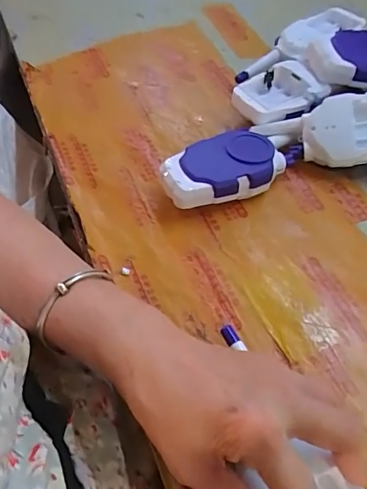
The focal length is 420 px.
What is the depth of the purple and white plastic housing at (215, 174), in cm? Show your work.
Endpoints: (166, 192), (281, 152)
Physical size ~ 11.2 cm
Size in the image = sqrt((281 - 166)**2 + (192 - 152)**2) = 122 px
Distance from the camera = focal length * physical size / size in the image = 420 * 11.2 / 122 = 38.6 cm
